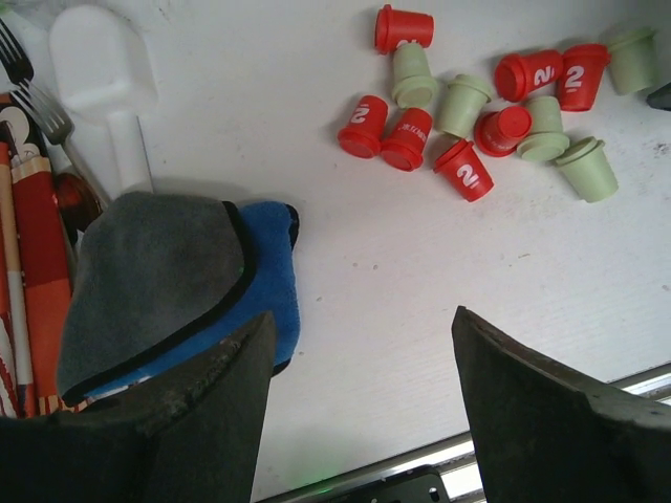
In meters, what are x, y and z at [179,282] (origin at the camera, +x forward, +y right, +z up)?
(0.311, -0.119, -0.022)

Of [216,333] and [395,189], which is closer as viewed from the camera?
[216,333]

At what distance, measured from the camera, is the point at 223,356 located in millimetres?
104

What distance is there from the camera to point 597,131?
33.3 cm

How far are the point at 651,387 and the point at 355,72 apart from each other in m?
0.35

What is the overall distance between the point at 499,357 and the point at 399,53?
291 millimetres

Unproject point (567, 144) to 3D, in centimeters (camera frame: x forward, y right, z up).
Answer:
(30.9, 17.5, 8.3)

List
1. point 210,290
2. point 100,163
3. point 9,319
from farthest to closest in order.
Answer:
point 100,163, point 9,319, point 210,290

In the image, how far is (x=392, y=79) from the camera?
0.35m

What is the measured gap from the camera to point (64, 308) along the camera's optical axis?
0.34 meters

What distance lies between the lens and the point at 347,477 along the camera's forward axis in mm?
341

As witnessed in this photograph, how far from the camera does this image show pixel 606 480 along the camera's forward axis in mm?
63

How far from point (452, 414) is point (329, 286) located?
146mm

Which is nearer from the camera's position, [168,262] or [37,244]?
[168,262]

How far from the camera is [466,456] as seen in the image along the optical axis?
0.33m

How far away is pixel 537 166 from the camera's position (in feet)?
1.10

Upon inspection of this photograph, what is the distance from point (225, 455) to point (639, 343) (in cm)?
35.4

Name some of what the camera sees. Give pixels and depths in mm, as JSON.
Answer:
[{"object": "blue cloth", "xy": [267, 284], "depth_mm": 323}]
